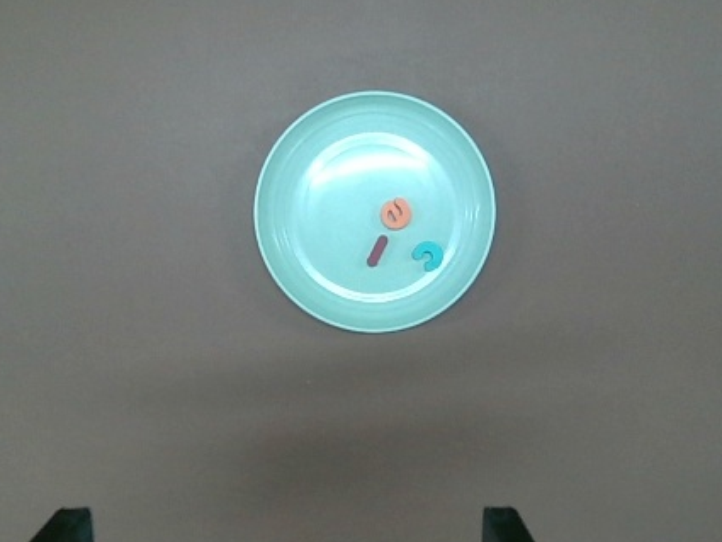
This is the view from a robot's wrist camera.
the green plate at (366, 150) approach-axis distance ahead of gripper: 40.2 cm.
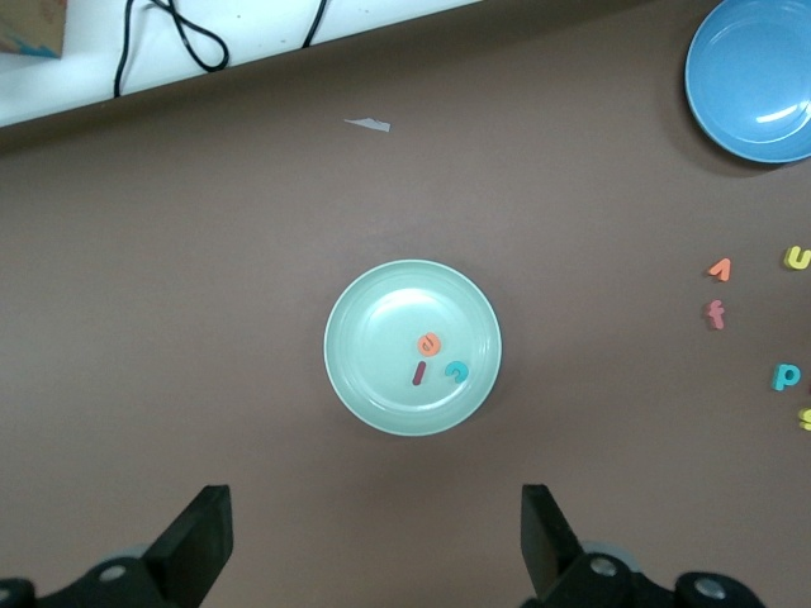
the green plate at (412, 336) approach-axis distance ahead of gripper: 40.1 cm.
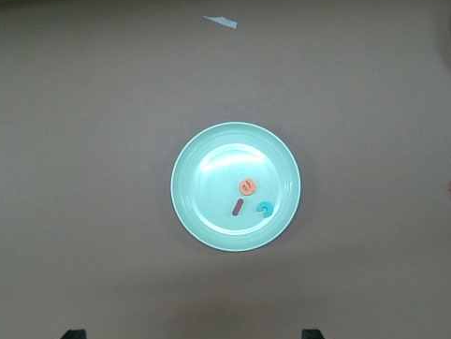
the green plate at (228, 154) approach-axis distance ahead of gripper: 41.5 cm.
